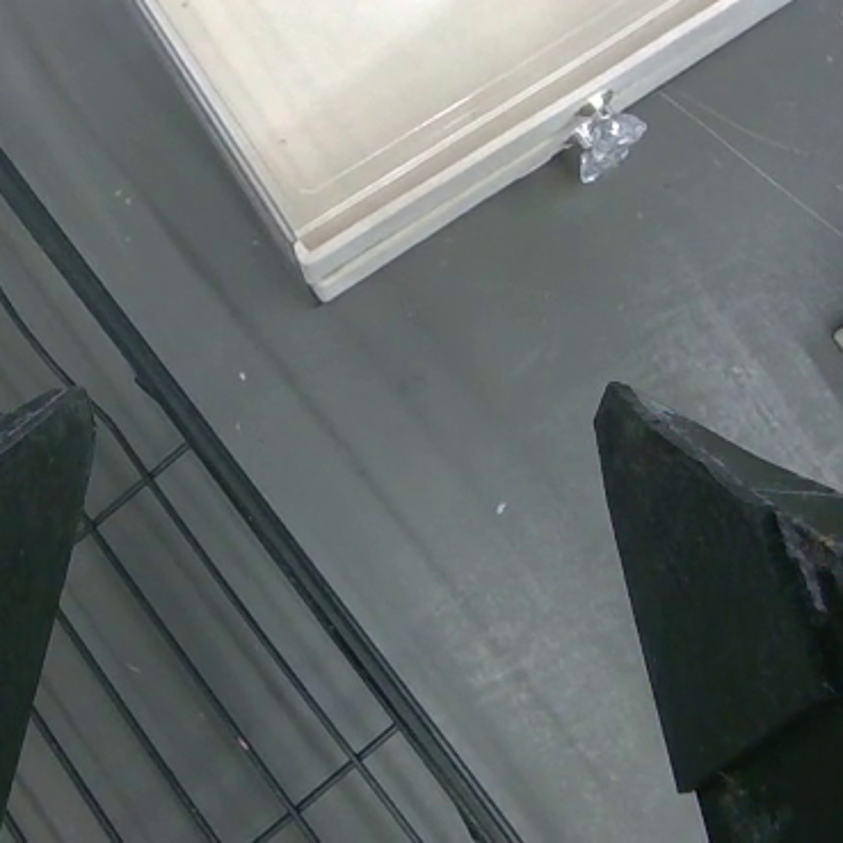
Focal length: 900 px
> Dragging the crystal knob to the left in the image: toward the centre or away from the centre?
toward the centre
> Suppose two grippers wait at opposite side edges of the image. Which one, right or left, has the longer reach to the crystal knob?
left
